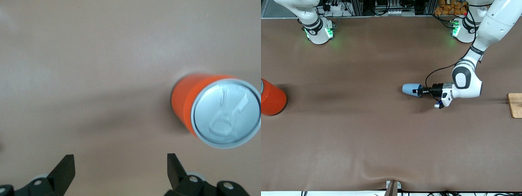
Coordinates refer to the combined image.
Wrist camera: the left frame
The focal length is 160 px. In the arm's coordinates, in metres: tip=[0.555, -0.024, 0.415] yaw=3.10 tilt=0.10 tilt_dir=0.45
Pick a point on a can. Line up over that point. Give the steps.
Can: at (216, 110)
Where the gripper would land: (137, 96)
Offset right in the picture ≈ 0.193 m
Offset up in the picture ≈ -0.002 m
Picture right, in the arm's axes = (cos(yaw), sin(yaw)) = (cos(3.10), sin(3.10)) = (-0.999, 0.042)
Picture up, in the arm's axes = (-sin(yaw), cos(yaw)) = (-0.042, -0.999)
Move = offset right × picture right + offset up × picture up = 0.193 × (-0.999, 0.042) + (-0.002) × (-0.042, -0.999) = (-0.193, 0.010) m
Goal = tip + move = (0.555, -0.024) + (-0.193, 0.010) = (0.362, -0.014) m
Distance to move = √((-0.193)² + 0.010²) = 0.193 m
Lined up already (within 0.02 m)? 0.193 ≥ 0.02, so no
